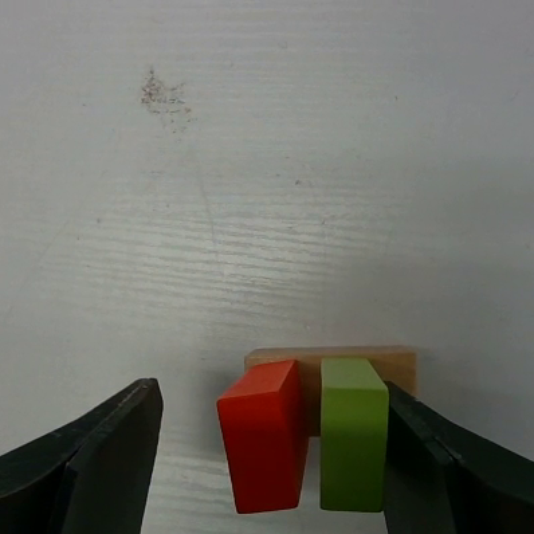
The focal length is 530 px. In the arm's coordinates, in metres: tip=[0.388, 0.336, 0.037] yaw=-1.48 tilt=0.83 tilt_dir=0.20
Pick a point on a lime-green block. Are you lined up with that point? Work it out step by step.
Lime-green block: at (356, 462)
Spot straight below the gripper: (261, 392)
Error right in the image ≈ 0.026 m
Error up in the image ≈ -0.006 m
Image right, in the arm's axes = (cos(yaw), sin(yaw)) = (cos(-1.48), sin(-1.48)) = (0.091, -0.996)
Image up, in the arm's axes = (-sin(yaw), cos(yaw)) = (0.996, 0.091)
Move = error right * image right + error up * image up = 0.026 * (0.091, -0.996) + (-0.006) * (0.996, 0.091) = (-0.004, -0.026) m
New position = tip + move = (0.388, 0.336) + (-0.004, -0.026) = (0.384, 0.310) m
Distance to move = sqrt((-0.004)^2 + (-0.026)^2) = 0.026 m
Lined up (within 0.02 m)? 0.026 >= 0.02, so no
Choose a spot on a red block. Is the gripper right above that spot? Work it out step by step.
Red block: at (266, 434)
Spot straight below the gripper: (261, 392)
Error right in the image ≈ 0.008 m
Error up in the image ≈ -0.002 m
Image right, in the arm's axes = (cos(yaw), sin(yaw)) = (cos(-1.48), sin(-1.48)) = (0.091, -0.996)
Image up, in the arm's axes = (-sin(yaw), cos(yaw)) = (0.996, 0.091)
Move = error right * image right + error up * image up = 0.008 * (0.091, -0.996) + (-0.002) * (0.996, 0.091) = (-0.001, -0.008) m
New position = tip + move = (0.388, 0.336) + (-0.001, -0.008) = (0.387, 0.328) m
Distance to move = sqrt((-0.001)^2 + (-0.008)^2) = 0.008 m
Lined up (within 0.02 m)? 0.008 < 0.02, so yes
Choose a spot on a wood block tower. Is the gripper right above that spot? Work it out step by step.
Wood block tower: at (356, 403)
Spot straight below the gripper: (261, 392)
Error right in the image ≈ 0.026 m
Error up in the image ≈ 0.005 m (measured parallel to the ground, though from here the point appears below the landing spot)
Image right, in the arm's axes = (cos(yaw), sin(yaw)) = (cos(-1.48), sin(-1.48)) = (0.091, -0.996)
Image up, in the arm's axes = (-sin(yaw), cos(yaw)) = (0.996, 0.091)
Move = error right * image right + error up * image up = 0.026 * (0.091, -0.996) + 0.005 * (0.996, 0.091) = (0.007, -0.025) m
New position = tip + move = (0.388, 0.336) + (0.007, -0.025) = (0.395, 0.311) m
Distance to move = sqrt(0.007^2 + (-0.025)^2) = 0.026 m
Lined up (within 0.02 m)? 0.026 >= 0.02, so no
